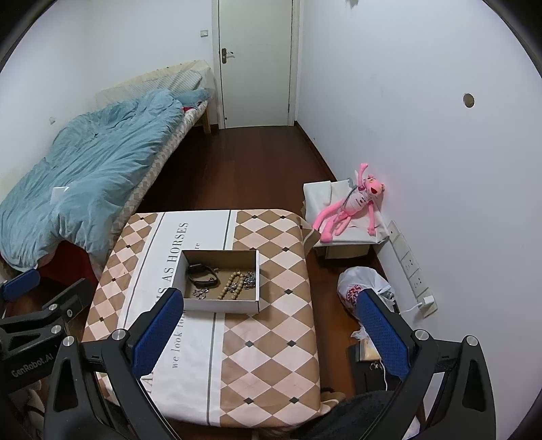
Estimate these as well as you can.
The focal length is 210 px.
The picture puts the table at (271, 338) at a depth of 15 inches.
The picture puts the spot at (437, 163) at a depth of 20 inches.
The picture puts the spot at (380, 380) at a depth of 23 inches.
